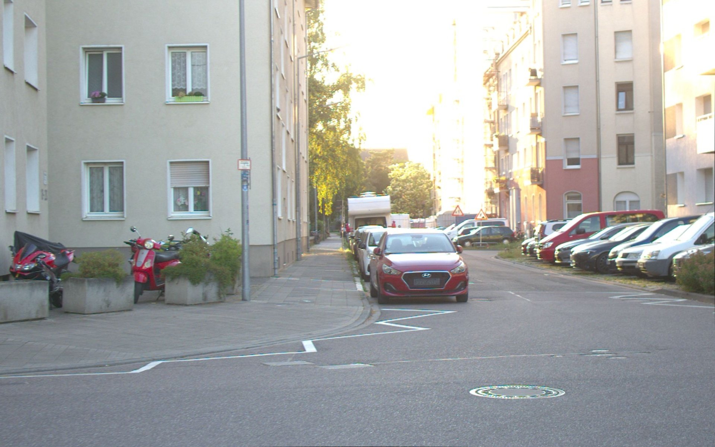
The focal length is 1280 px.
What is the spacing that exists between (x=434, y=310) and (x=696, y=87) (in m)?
29.3

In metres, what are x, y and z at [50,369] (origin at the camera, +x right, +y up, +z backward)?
(-3.71, -1.82, -15.51)

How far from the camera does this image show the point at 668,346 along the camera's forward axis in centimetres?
1573

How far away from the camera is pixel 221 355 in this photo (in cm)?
1723

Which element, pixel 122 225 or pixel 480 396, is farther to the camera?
pixel 122 225

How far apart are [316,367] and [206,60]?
68.8 feet

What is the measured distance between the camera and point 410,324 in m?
21.7

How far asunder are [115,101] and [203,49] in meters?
2.77

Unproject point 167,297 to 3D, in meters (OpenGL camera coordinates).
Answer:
(-3.47, -1.45, -23.61)

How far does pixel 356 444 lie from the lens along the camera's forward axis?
880 cm

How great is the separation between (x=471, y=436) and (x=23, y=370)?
8077mm

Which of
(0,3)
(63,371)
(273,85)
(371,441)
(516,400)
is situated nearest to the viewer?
(371,441)

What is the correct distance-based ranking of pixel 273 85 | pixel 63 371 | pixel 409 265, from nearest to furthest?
1. pixel 63 371
2. pixel 409 265
3. pixel 273 85

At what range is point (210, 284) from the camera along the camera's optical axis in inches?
901

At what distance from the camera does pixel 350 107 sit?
252ft

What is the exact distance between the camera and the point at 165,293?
924 inches

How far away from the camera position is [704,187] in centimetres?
4984

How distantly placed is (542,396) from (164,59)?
25127mm

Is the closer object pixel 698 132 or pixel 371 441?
pixel 371 441

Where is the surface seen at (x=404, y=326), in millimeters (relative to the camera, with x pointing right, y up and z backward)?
(815, -1769, -21058)

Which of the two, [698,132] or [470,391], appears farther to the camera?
[698,132]

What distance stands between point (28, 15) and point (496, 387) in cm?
1724

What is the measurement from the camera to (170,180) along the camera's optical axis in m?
34.4
